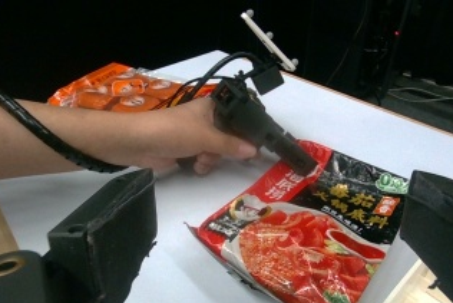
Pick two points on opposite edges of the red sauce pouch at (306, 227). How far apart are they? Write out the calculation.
Physical size ~ 13.6 cm
Endpoints: (240, 194), (379, 263)
Apparent size = sqrt((379 - 240)**2 + (263 - 194)**2) = 155 px
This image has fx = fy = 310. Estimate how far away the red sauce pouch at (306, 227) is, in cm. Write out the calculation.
Depth = focal length * physical size / apparent size = 310 * 13.6 / 155 = 27.2 cm
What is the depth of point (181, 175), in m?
0.38
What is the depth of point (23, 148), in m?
0.27
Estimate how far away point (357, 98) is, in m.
1.74
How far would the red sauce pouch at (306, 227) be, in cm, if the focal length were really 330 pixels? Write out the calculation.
Depth = focal length * physical size / apparent size = 330 * 13.6 / 155 = 29.0 cm
